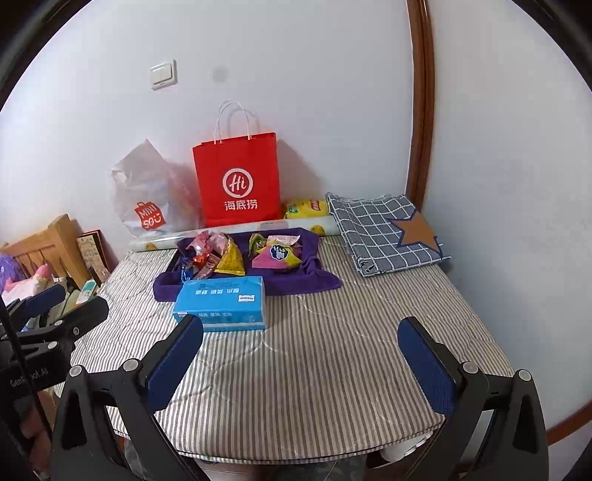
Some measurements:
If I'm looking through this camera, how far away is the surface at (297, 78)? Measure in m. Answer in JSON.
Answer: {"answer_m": 0.543}
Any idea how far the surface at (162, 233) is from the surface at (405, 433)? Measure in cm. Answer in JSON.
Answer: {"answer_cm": 73.4}
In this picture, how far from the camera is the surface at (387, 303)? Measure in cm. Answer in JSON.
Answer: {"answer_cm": 40.5}
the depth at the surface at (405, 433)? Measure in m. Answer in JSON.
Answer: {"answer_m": 0.191}
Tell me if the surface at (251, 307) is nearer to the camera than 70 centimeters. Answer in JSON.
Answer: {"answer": true}
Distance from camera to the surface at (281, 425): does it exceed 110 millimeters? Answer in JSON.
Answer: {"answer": true}
